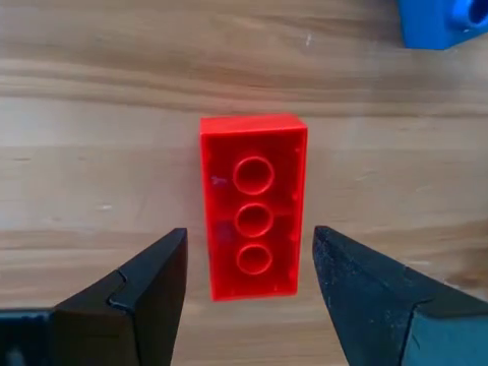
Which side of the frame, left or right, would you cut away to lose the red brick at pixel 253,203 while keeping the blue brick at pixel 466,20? left
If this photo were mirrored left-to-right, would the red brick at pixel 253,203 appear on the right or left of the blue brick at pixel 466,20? right
